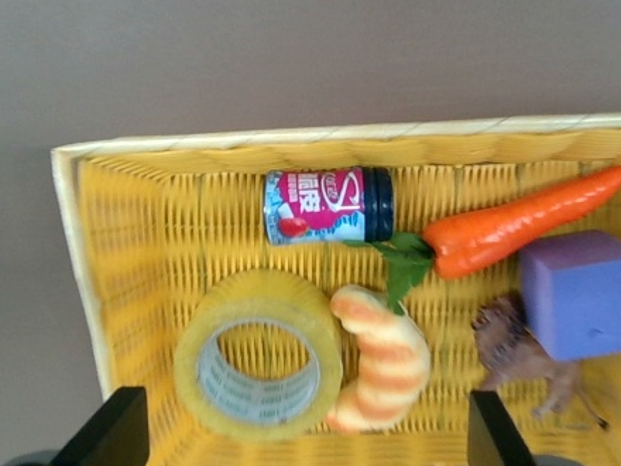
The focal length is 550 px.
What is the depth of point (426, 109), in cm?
36.4
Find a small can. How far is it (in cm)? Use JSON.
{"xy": [328, 208], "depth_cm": 32.9}
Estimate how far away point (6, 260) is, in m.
0.395
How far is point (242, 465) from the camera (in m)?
0.421
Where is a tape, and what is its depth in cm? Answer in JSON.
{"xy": [258, 353], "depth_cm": 41.5}
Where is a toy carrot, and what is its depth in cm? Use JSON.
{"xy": [515, 229], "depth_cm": 35.2}
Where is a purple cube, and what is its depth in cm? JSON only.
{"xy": [580, 294], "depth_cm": 33.6}
